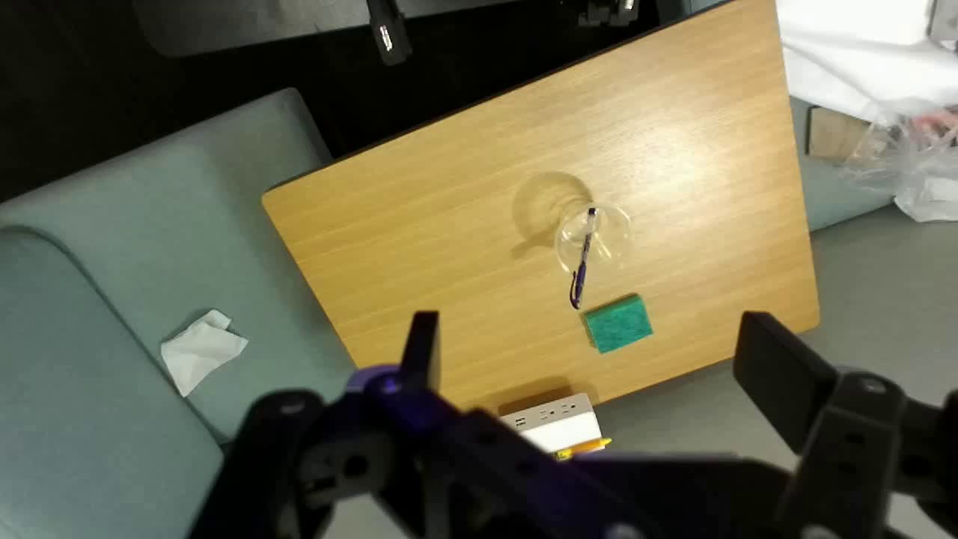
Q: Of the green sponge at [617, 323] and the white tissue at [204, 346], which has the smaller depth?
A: green sponge
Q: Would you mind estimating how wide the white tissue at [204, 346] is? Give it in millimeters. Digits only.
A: 91
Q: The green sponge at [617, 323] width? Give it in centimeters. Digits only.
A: 8.2
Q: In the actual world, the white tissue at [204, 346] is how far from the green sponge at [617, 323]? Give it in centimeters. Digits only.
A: 75.1
